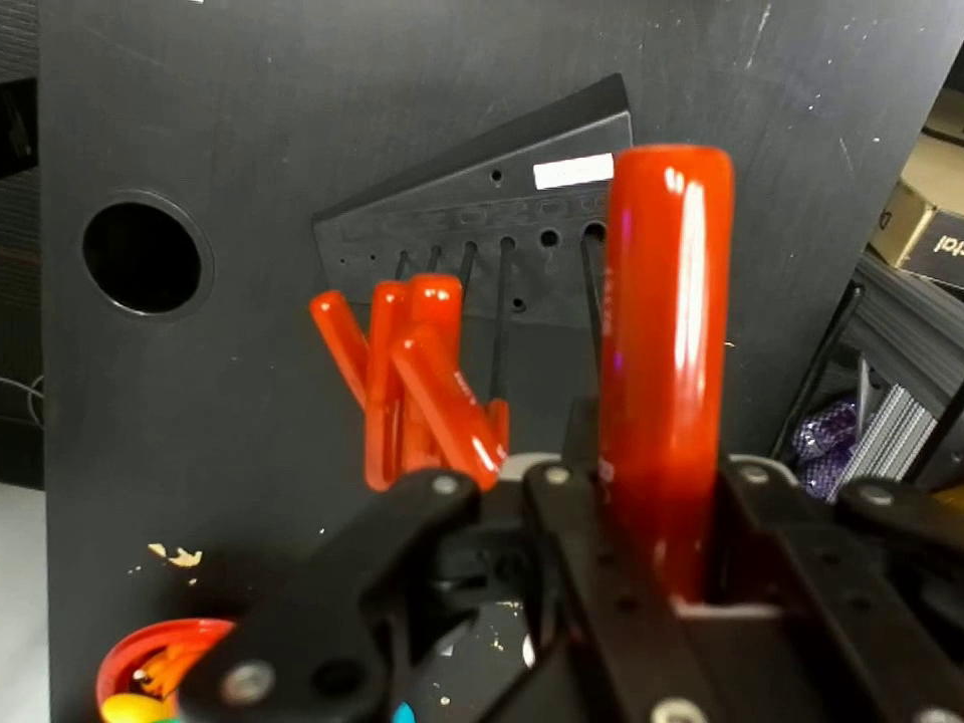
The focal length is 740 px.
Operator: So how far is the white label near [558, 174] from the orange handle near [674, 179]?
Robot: About 28.2 cm apart.
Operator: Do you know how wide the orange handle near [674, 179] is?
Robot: It measures about 2.1 cm.
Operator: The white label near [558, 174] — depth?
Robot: Close to 39.2 cm.
